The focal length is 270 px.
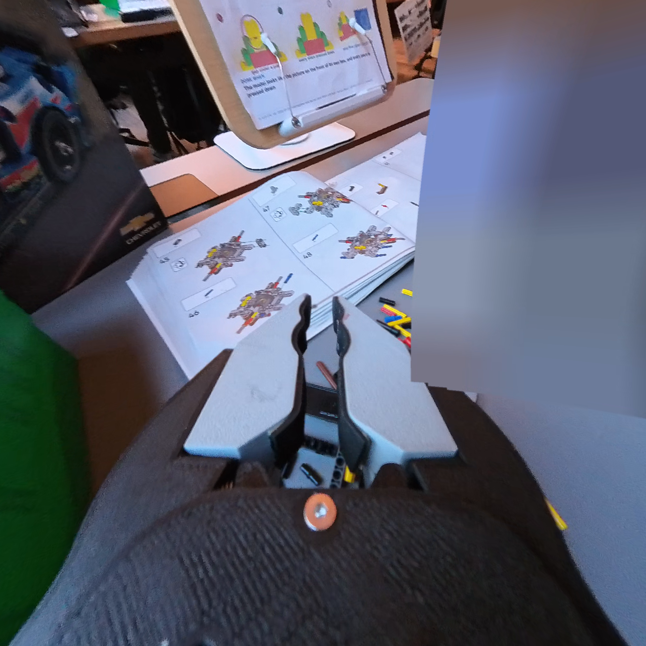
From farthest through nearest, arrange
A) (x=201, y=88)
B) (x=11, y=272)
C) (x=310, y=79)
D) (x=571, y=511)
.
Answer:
(x=201, y=88), (x=310, y=79), (x=11, y=272), (x=571, y=511)

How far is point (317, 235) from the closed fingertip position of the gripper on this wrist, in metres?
0.18

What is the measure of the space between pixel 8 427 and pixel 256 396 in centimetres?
15.5

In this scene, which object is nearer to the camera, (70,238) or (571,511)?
(571,511)

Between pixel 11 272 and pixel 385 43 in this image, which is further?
pixel 385 43

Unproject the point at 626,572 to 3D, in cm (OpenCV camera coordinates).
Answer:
(17.1, 14.0, 15.2)

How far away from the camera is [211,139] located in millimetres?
1849

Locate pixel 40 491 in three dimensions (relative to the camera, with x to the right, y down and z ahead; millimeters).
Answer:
(-146, 87, 140)

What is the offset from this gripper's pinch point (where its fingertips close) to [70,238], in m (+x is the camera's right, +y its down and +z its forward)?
(-0.249, -0.068, 0.116)

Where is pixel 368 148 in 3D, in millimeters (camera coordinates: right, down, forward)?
(80, -305, 473)

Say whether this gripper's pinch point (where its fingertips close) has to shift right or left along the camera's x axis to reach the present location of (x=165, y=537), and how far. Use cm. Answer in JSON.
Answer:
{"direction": "left", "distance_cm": 2.7}

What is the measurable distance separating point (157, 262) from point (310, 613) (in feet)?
1.11

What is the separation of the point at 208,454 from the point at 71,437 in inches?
7.73

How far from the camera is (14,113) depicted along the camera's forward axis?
0.677ft

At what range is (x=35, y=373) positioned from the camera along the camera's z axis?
0.18m

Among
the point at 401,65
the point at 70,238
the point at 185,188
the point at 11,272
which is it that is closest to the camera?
the point at 11,272

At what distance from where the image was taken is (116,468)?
0.06m

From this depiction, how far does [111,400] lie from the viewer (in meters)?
0.22

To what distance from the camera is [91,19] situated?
108.9cm

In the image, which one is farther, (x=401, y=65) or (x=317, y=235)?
(x=401, y=65)

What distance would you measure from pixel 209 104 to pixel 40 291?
80.69 inches

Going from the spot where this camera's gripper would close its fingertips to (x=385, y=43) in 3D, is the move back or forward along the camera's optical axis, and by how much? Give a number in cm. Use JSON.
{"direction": "forward", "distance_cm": 28.3}

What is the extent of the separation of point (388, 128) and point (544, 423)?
558 mm

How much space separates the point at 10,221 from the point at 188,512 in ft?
1.06

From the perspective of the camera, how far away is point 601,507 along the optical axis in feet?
0.56

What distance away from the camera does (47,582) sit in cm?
12.3

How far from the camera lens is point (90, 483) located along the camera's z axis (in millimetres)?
183
